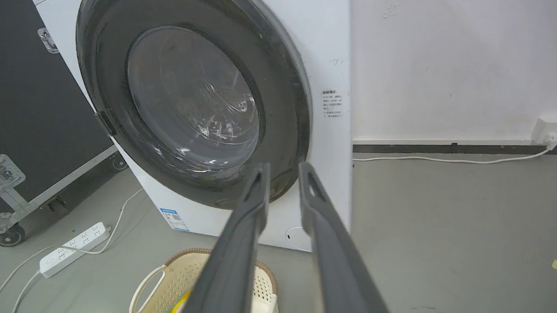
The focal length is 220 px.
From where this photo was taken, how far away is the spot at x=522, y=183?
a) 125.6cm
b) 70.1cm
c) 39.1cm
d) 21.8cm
b) 70.1cm
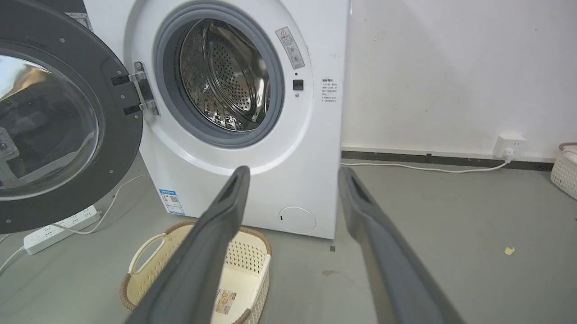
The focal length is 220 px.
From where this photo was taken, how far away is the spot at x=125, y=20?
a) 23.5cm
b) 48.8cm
b) 48.8cm
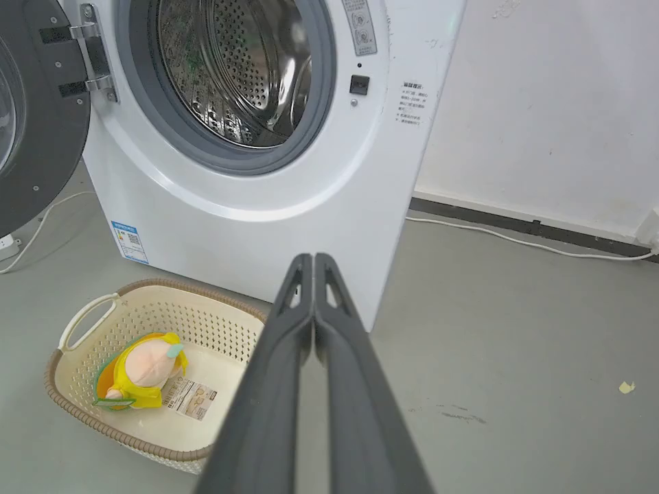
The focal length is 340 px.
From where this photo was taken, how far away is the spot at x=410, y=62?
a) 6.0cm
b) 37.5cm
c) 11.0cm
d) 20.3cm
b) 37.5cm
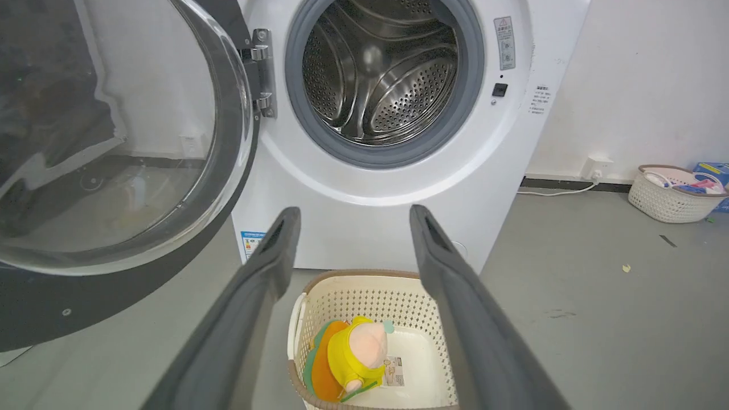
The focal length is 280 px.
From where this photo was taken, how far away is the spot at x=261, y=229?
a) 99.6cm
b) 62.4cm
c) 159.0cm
b) 62.4cm
